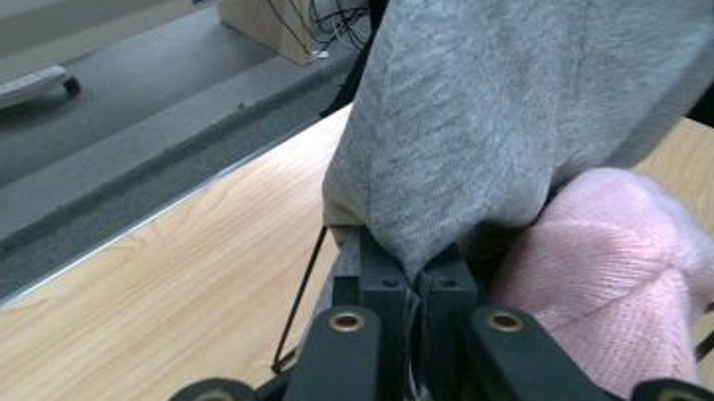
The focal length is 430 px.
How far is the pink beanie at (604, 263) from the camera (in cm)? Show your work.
Real size ≈ 4.4 cm
Edges: (543, 213), (689, 334)
Apparent size = √((689 − 543)² + (334 − 213)²) = 190 px
Distance = focal length × real size ÷ apparent size = 430 × 4.4 ÷ 190 = 10.0 cm
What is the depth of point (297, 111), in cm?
145.2
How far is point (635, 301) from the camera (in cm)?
8.9
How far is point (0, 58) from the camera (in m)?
0.986
